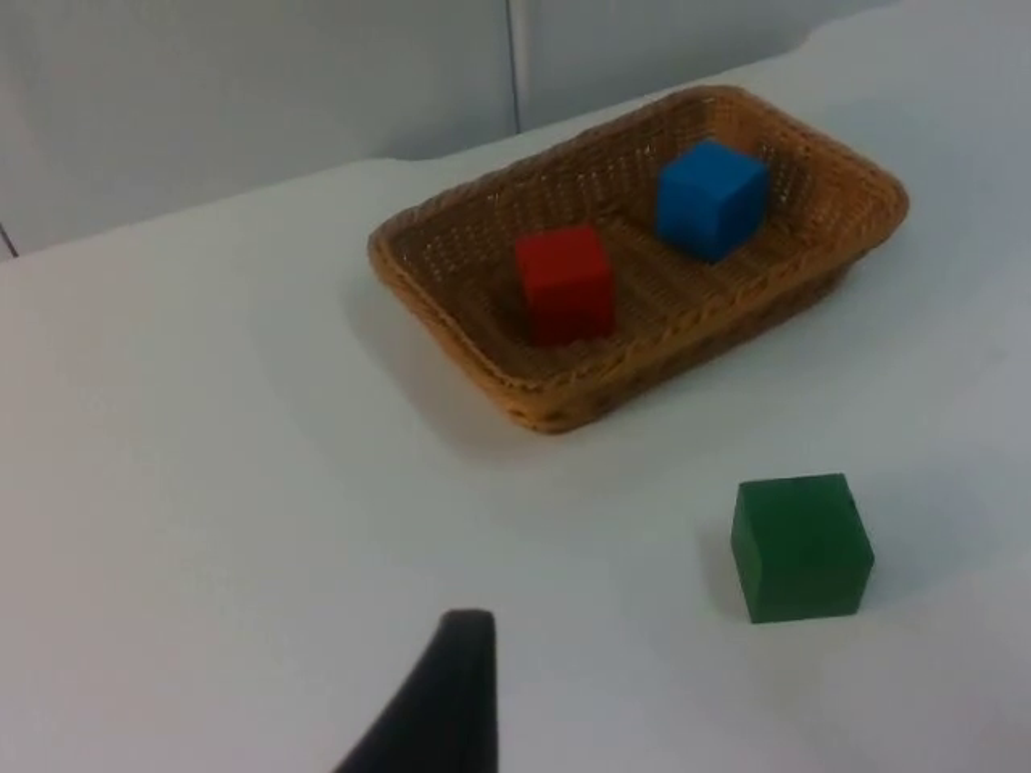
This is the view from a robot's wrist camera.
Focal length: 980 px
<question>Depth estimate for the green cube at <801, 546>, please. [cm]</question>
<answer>44.2cm</answer>
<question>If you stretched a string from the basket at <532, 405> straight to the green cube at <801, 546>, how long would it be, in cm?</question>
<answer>14.8cm</answer>
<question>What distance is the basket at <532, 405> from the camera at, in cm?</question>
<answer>50.2cm</answer>
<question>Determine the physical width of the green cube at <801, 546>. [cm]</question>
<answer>6.5cm</answer>
